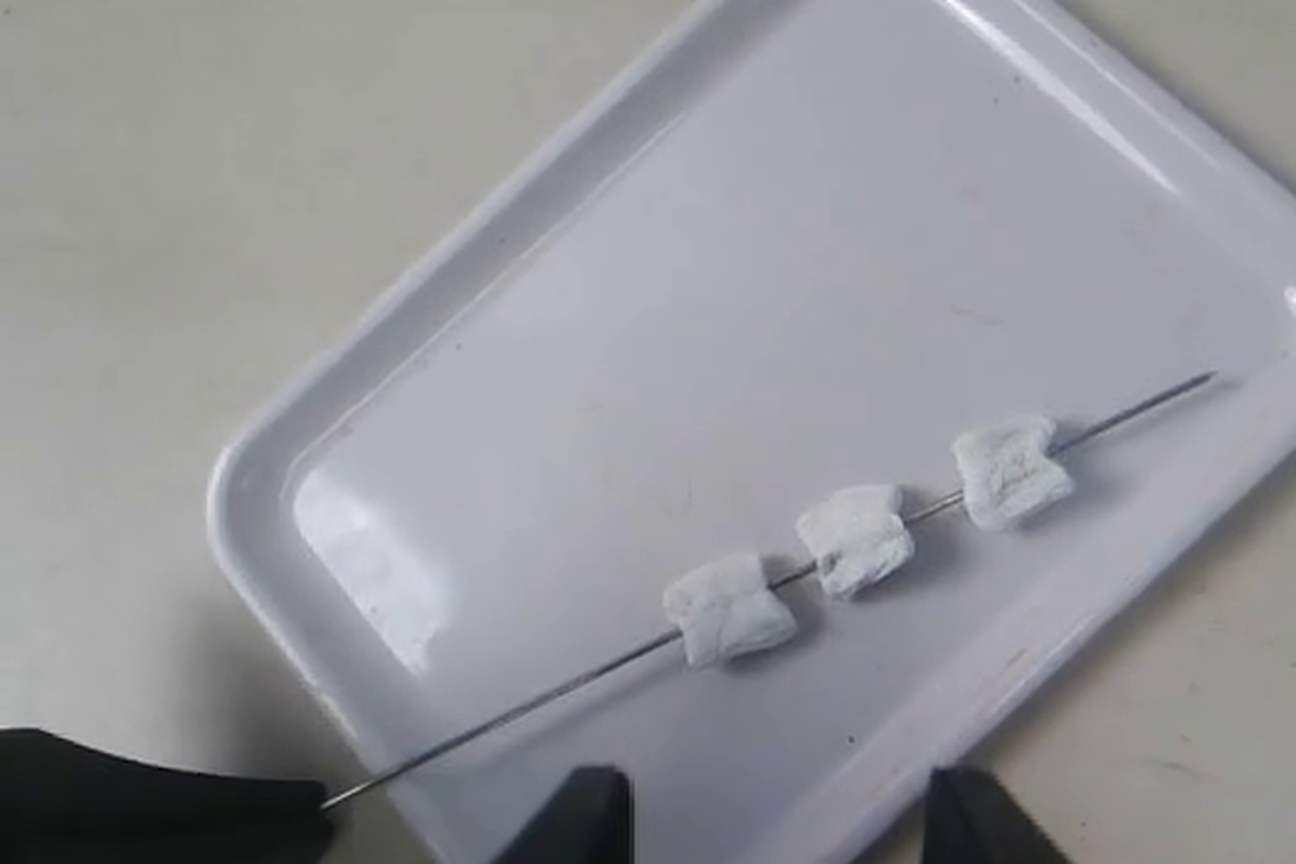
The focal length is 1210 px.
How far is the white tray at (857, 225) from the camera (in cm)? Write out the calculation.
Physical span ≈ 23.9 cm
Edges: (455, 729), (1149, 83)
Span in the image = √((1149 - 455)² + (729 - 83)²) = 948 px
Distance = focal length × physical span / span in the image = 1210 × 23.9 / 948 = 30.5 cm
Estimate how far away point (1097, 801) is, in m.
0.283
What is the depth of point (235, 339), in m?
0.353
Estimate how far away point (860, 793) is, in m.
0.288
